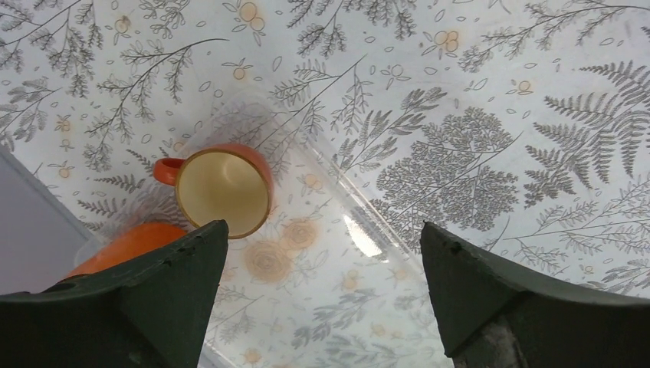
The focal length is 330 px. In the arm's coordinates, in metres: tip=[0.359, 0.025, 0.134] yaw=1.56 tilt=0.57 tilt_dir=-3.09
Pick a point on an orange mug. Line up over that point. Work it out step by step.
Orange mug: at (222, 180)
Going straight down, the gripper lands at: (330, 164)
Offset right in the image ≈ -0.073 m
Offset up in the image ≈ -0.002 m
Image right, in the arm's axes = (cos(yaw), sin(yaw)) = (cos(1.56), sin(1.56)) = (0.011, 1.000)
Image up, in the arm's axes = (-sin(yaw), cos(yaw)) = (-1.000, 0.011)
Move = offset right · image right + offset up · image up = -0.073 · (0.011, 1.000) + (-0.002) · (-1.000, 0.011) = (0.001, -0.073) m
Target = tip + move = (0.359, 0.025) + (0.001, -0.073) = (0.360, -0.048) m
Distance to move = √(0.001² + (-0.073)²) = 0.073 m
Lined up already (within 0.02 m)? 0.073 ≥ 0.02, so no
